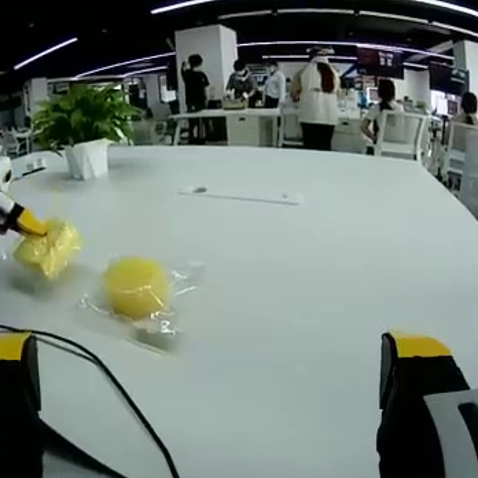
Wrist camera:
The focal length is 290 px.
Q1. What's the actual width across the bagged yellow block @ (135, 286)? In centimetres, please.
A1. 8.0 cm

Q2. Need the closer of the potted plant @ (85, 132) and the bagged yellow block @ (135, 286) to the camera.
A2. The bagged yellow block

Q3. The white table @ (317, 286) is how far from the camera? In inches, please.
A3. 13.9 in

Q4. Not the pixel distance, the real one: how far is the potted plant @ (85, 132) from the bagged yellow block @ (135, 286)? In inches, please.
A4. 28.1 in

